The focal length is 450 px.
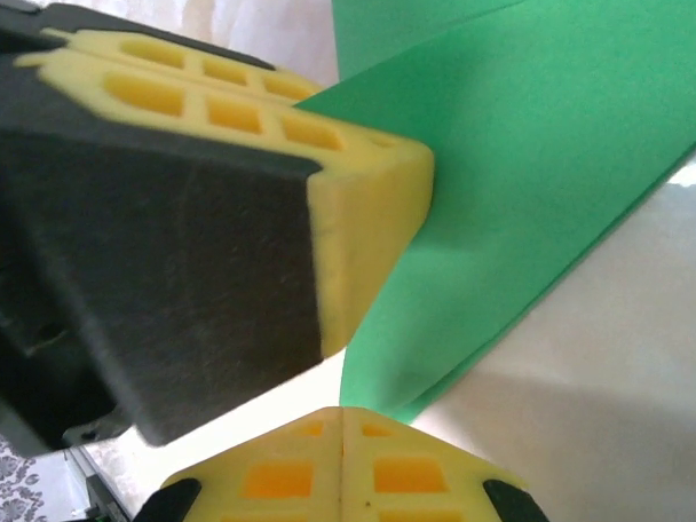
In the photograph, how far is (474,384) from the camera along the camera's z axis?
0.092 m

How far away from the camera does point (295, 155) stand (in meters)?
0.061

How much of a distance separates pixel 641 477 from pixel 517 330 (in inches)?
1.15

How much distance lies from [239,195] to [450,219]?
0.050m

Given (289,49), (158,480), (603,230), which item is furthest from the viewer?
(158,480)

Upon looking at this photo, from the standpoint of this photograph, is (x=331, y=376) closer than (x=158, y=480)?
Yes

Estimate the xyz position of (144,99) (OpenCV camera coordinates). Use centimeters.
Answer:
(-2.8, -2.3, 6.2)

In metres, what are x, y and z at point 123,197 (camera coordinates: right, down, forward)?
(-0.024, -0.007, 0.048)

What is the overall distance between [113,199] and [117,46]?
35mm

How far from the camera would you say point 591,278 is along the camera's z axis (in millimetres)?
73

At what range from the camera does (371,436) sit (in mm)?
78

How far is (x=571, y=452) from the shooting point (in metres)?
0.079

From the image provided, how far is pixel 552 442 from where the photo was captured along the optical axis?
81 millimetres

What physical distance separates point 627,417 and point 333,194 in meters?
0.059

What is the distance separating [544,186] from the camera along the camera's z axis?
0.250 feet

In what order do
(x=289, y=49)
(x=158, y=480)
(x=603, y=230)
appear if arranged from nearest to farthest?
(x=603, y=230), (x=289, y=49), (x=158, y=480)

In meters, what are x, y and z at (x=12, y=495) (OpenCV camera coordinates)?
(-0.409, 0.285, 0.538)

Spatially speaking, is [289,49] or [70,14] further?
[289,49]

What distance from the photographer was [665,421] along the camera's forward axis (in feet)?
0.223

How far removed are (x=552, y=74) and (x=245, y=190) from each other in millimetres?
54

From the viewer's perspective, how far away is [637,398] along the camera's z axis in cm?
7.0

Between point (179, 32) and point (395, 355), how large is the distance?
143mm
